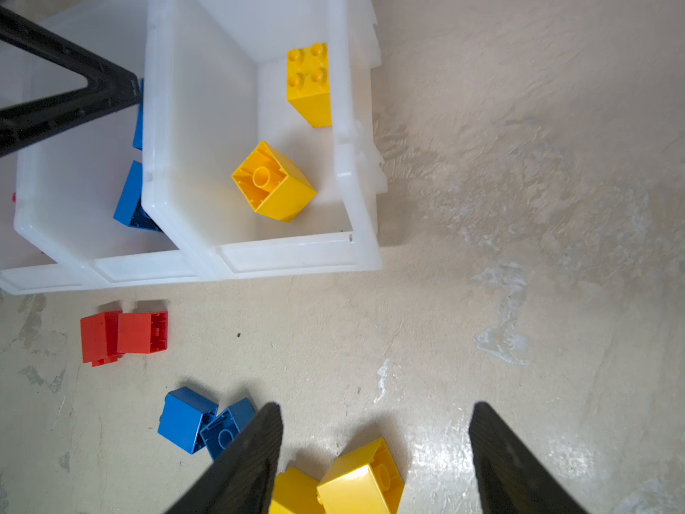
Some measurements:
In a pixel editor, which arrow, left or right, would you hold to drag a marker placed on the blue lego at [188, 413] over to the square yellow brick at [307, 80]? Right
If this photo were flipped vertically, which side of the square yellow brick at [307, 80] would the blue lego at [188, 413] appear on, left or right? Left
